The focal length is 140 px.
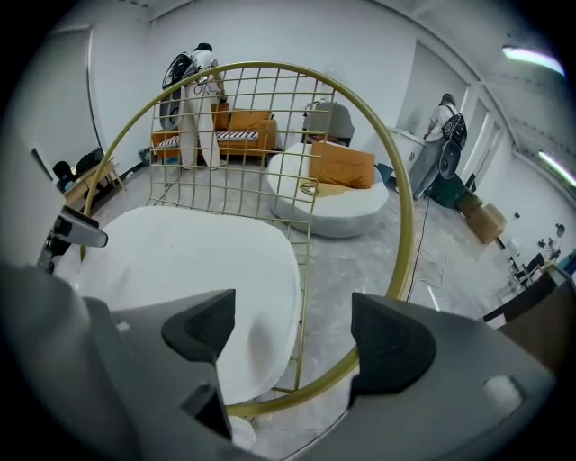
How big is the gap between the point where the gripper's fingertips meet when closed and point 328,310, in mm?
597

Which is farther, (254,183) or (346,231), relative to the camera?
(254,183)

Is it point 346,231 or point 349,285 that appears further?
point 346,231

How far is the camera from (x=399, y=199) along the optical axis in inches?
56.99

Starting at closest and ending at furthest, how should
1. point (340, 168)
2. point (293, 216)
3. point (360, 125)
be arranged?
point (293, 216)
point (340, 168)
point (360, 125)

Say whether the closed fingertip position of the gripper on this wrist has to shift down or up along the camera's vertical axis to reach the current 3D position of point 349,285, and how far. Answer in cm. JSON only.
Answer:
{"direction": "down", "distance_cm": 25.7}

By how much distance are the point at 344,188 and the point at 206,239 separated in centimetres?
92.3

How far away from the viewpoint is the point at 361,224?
783mm

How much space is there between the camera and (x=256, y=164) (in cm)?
160.7

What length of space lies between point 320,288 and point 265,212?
0.653 m

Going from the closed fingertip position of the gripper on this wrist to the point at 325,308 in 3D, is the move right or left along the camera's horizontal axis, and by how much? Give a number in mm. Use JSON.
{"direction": "right", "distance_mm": 171}

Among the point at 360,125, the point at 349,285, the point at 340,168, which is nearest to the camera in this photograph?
the point at 349,285

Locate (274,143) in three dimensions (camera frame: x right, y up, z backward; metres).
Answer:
(-0.233, 1.210, -1.756)

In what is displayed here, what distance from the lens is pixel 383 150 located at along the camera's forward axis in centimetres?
156.7

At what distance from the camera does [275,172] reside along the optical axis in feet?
3.034

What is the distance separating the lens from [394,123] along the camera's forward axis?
1.439 meters

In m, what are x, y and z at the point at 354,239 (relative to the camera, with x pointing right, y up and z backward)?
(0.448, -0.077, -0.900)

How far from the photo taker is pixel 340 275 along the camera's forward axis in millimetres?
705

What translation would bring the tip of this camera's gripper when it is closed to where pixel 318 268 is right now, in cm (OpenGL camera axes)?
(16.0, -17.1, -61.7)

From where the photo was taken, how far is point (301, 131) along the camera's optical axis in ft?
5.615

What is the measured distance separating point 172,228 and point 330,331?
0.672m

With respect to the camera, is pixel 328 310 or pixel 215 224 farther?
pixel 328 310

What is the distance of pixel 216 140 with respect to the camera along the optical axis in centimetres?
126.0

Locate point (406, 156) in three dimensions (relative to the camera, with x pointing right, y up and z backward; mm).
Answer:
(1585, 983, -1390)

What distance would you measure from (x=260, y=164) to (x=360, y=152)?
46.39 inches

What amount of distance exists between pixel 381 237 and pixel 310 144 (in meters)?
0.986

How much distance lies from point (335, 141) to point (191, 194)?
1.406 metres
